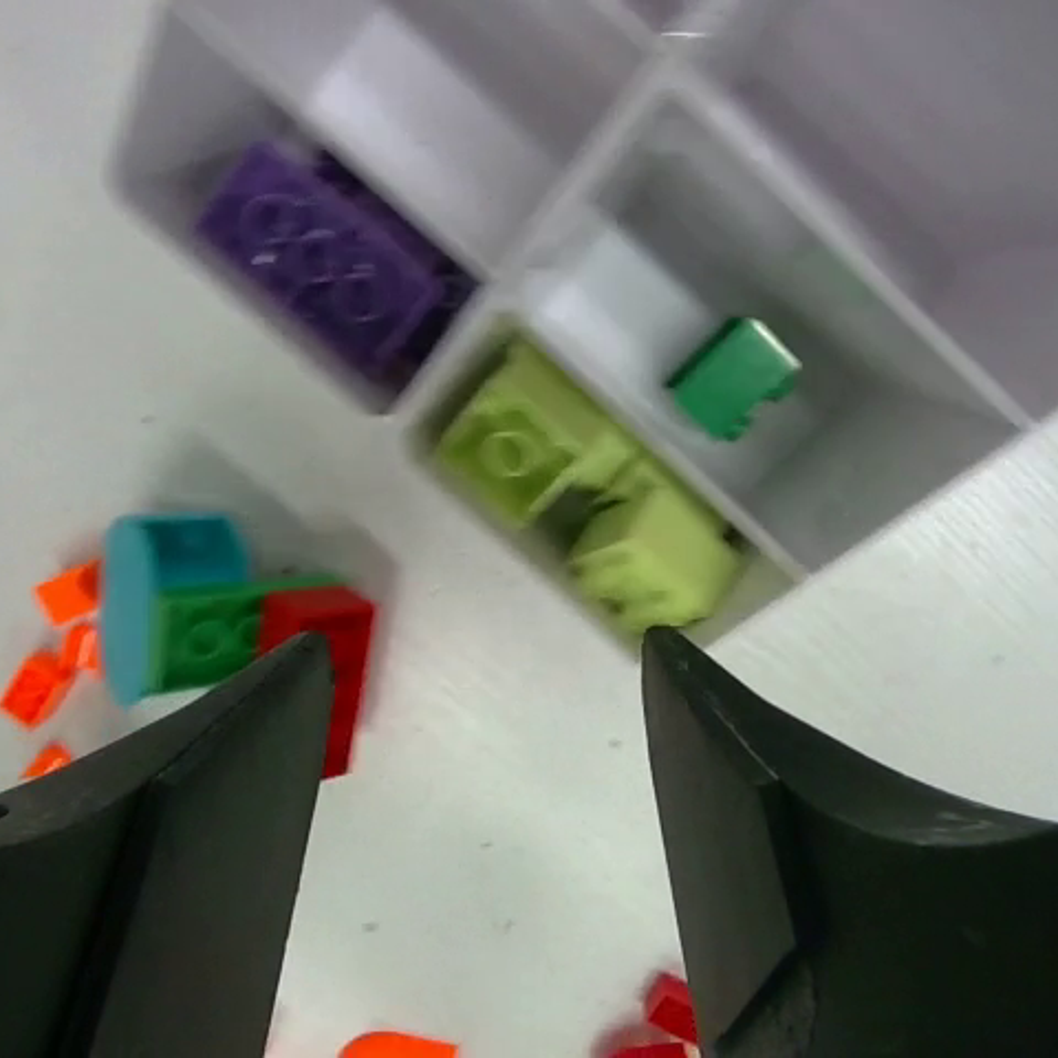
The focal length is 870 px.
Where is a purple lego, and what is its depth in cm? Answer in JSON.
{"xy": [322, 254], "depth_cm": 23.5}
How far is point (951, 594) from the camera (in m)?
0.280
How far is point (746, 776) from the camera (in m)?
0.084
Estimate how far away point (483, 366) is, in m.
0.229
